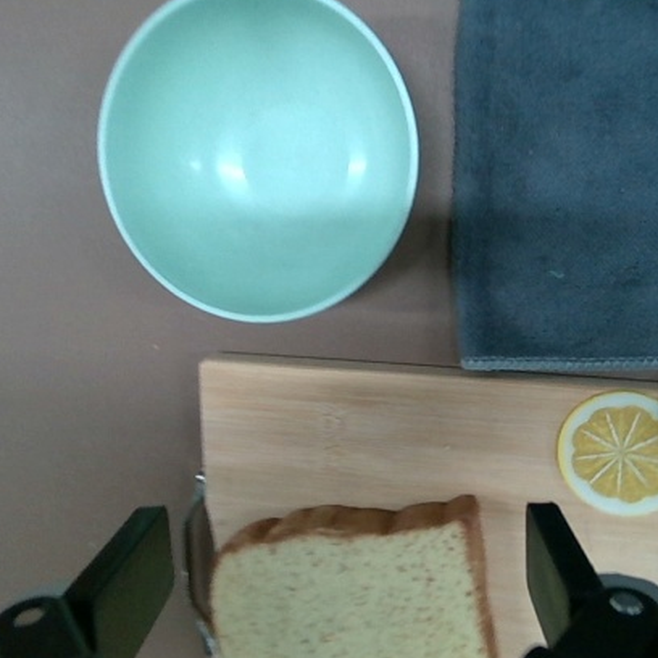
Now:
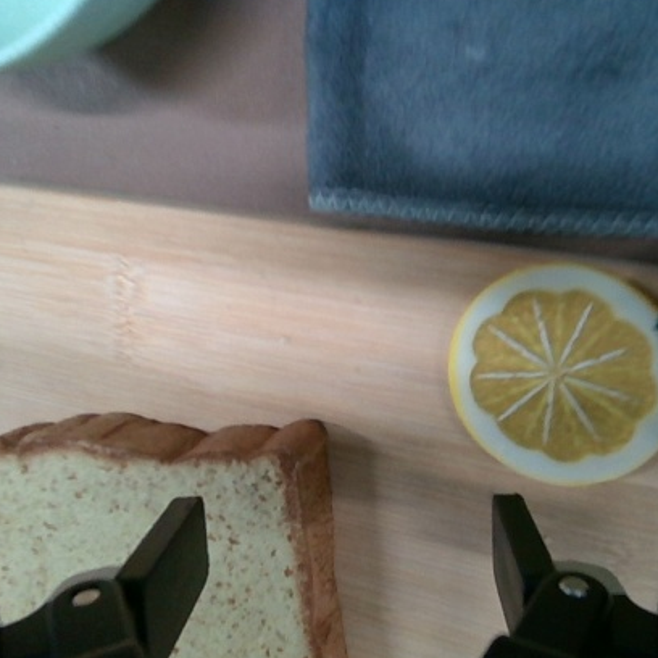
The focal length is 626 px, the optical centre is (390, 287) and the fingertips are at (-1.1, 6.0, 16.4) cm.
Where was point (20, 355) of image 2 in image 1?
[247, 474]
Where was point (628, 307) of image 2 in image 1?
out of view
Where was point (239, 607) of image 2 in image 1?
[435, 622]
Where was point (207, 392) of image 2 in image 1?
[392, 485]
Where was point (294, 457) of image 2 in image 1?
[471, 520]
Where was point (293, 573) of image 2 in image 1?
[472, 593]
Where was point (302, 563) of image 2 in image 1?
[478, 586]
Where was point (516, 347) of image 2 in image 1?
[598, 439]
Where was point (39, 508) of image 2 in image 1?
[283, 577]
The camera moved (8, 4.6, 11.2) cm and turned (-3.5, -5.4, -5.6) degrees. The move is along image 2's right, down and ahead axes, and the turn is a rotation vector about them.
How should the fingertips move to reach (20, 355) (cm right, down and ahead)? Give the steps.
In image 1: (247, 474)
Lens distortion: small
With the camera's turn undone = (247, 474) rotated by (3.5, 5.4, 5.6) degrees = (295, 419)
Disparity in x = 295 - 20 = 275 px
Pixels from centre = 295 - 390 = -95 px
Depth = (focal length × move right - pixels from centre × move ahead) / disparity = (626 × 8 - (-95) × 11.2) / 275 = (5008 - (-1064)) / 275 = 6072 / 275 = 22.1 cm
Right of the camera = (x - centre x) × depth / focal length = (20 - 390) × 22.1 / 626 = -13.1 cm
Down from the camera = (y - centre y) × depth / focal length = (355 - 287) × 22.1 / 626 = 2.4 cm
Offset = (right, down, depth) - fingertips = (-13.1, 2.4, 22.1) - (-1.1, 6.0, 16.4) = (-12.0, -3.6, 5.7) cm
Would the fingertips close on that exact spot? no
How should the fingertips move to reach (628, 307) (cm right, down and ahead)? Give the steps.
In image 1: out of view, so can't triangulate
Depth by eye ≈ 14.9 cm
Right of the camera = (x - centre x) × depth / focal length = (628 - 390) × 14.9 / 626 = 5.7 cm
Down from the camera = (y - centre y) × depth / focal length = (307 - 287) × 14.9 / 626 = 0.5 cm
Offset = (right, down, depth) - fingertips = (5.7, 0.5, 14.9) - (-1.1, 6.0, 16.4) = (6.8, -5.5, -1.5) cm
Would the fingertips close on that exact spot? no
